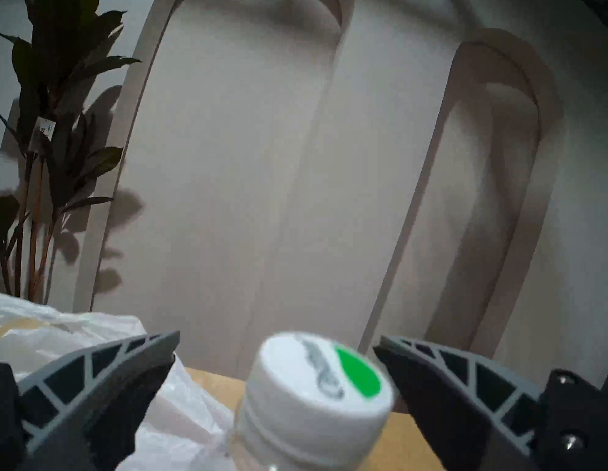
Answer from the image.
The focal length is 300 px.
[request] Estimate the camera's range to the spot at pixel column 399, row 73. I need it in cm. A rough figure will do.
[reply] ~127 cm
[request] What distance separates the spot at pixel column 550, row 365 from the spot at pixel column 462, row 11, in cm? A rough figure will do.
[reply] ~204 cm
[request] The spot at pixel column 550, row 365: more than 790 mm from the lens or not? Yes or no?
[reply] yes
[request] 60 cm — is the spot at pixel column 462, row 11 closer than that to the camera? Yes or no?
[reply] no
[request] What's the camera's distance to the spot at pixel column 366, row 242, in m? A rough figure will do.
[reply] ~1.33 m
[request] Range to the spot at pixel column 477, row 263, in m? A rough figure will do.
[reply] ~1.66 m
